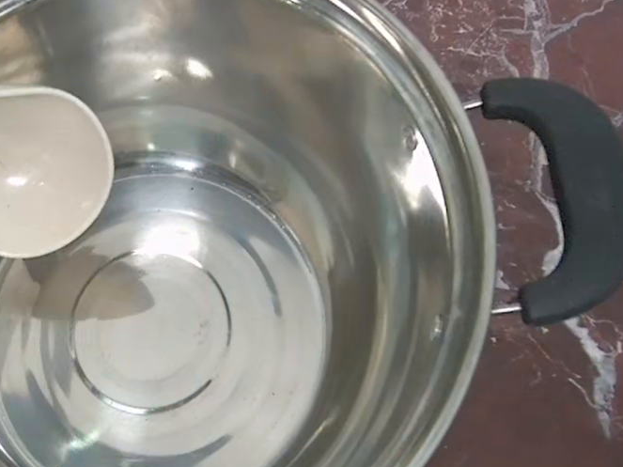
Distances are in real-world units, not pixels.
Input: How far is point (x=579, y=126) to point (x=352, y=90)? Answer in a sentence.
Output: The straight-line distance between point (x=579, y=126) and point (x=352, y=90) is 0.081 metres.
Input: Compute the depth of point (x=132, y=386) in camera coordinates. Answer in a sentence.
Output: Judging by eye, point (x=132, y=386) is 0.314 metres from the camera.
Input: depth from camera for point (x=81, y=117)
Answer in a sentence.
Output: In this image, the depth of point (x=81, y=117) is roughly 0.270 metres.
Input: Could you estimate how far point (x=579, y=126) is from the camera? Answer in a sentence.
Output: The estimated depth of point (x=579, y=126) from the camera is 0.250 metres.
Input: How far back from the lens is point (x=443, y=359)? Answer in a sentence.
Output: The image puts point (x=443, y=359) at a depth of 0.224 metres.
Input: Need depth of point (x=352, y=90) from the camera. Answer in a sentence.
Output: Point (x=352, y=90) has a depth from the camera of 0.286 metres.
